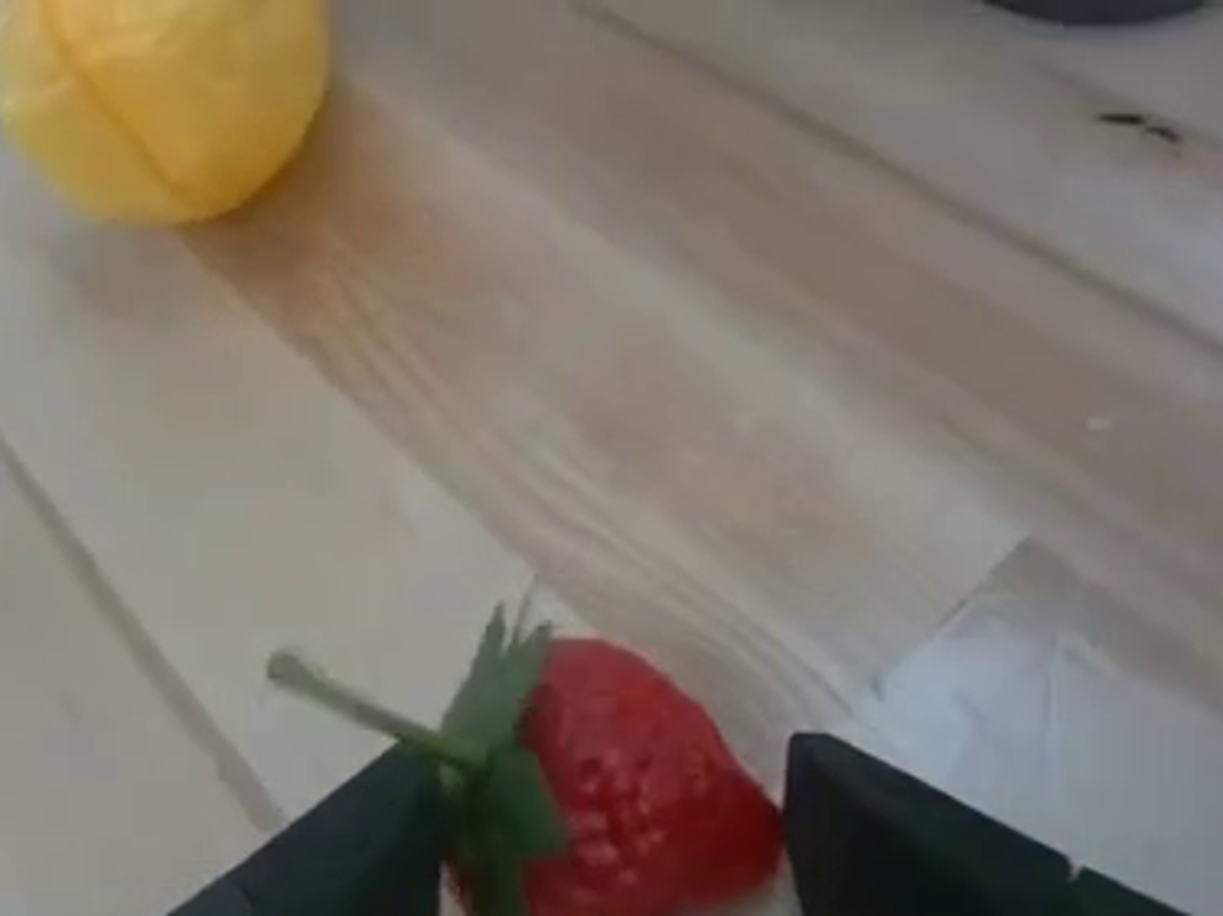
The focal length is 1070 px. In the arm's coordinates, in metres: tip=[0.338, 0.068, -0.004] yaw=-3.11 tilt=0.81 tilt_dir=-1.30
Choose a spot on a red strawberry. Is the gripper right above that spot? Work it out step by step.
Red strawberry: at (618, 819)
Spot straight below the gripper: (618, 775)
Offset right in the image ≈ 0.000 m
Offset up in the image ≈ -0.005 m
Image right, in the arm's axes = (cos(yaw), sin(yaw)) = (cos(-3.11), sin(-3.11)) = (-1.000, -0.032)
Image up, in the arm's axes = (-sin(yaw), cos(yaw)) = (0.032, -1.000)
Move = offset right * image right + offset up * image up = 0.000 * (-1.000, -0.032) + (-0.005) * (0.032, -1.000) = (0.000, 0.005) m
Goal = tip + move = (0.338, 0.068) + (0.000, 0.005) = (0.338, 0.073) m
Length of the move = sqrt(0.000^2 + 0.005^2) = 0.005 m
Lined up (within 0.02 m)? 0.005 < 0.02, so yes
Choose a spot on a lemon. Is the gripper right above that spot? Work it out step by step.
Lemon: at (154, 92)
Spot straight below the gripper: (618, 775)
Offset right in the image ≈ -0.060 m
Offset up in the image ≈ 0.098 m
Image right, in the arm's axes = (cos(yaw), sin(yaw)) = (cos(-3.11), sin(-3.11)) = (-1.000, -0.032)
Image up, in the arm's axes = (-sin(yaw), cos(yaw)) = (0.032, -1.000)
Move = offset right * image right + offset up * image up = -0.060 * (-1.000, -0.032) + 0.098 * (0.032, -1.000) = (0.063, -0.096) m
Goal = tip + move = (0.338, 0.068) + (0.063, -0.096) = (0.401, -0.028) m
Length of the move = sqrt(0.063^2 + (-0.096)^2) = 0.115 m
Lined up (within 0.02 m)? 0.115 >= 0.02, so no
